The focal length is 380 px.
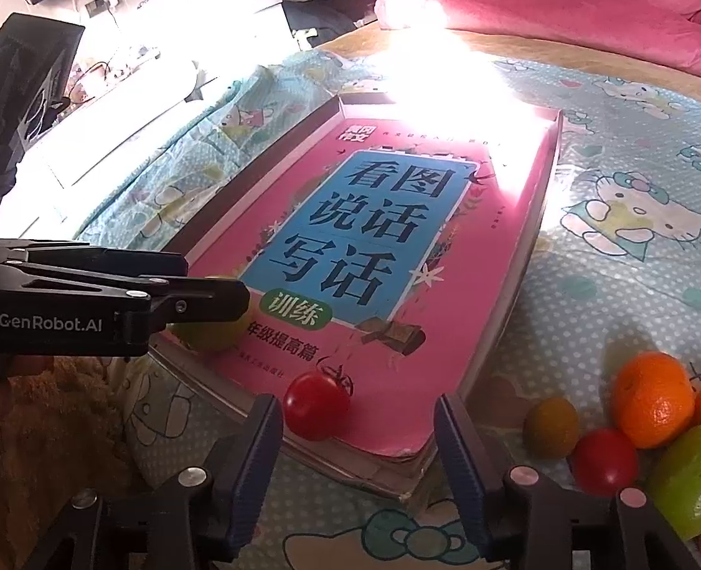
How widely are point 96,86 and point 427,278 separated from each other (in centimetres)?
139.1

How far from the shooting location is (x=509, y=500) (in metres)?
0.068

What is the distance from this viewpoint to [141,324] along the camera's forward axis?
0.327 feet

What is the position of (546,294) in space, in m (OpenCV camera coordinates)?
(0.106, 0.004, 0.187)

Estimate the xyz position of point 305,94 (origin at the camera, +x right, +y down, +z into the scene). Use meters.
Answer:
(-0.060, -0.248, 0.451)

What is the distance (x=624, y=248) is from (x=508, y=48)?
1.511 feet

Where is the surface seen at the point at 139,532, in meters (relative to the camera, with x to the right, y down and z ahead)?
(-0.044, 0.050, 0.058)

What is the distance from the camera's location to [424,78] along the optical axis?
0.429 meters

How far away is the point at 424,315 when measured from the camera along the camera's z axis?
0.192 metres

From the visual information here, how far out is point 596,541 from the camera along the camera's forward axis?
5.7 centimetres

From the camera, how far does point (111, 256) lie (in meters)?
0.177

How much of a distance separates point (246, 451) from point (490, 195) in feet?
0.729

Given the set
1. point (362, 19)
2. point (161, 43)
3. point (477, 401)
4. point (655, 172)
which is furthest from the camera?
point (362, 19)

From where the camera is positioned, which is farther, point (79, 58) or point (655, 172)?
point (79, 58)

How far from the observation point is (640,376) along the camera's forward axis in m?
0.121

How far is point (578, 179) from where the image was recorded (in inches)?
9.51

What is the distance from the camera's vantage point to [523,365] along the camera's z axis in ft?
0.547

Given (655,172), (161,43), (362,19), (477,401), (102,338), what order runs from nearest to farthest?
(102,338), (477,401), (655,172), (161,43), (362,19)

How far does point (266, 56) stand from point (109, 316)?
5.165 feet

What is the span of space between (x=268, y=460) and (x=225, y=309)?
84mm

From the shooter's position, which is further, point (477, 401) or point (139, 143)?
point (139, 143)

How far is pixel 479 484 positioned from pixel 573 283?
155mm
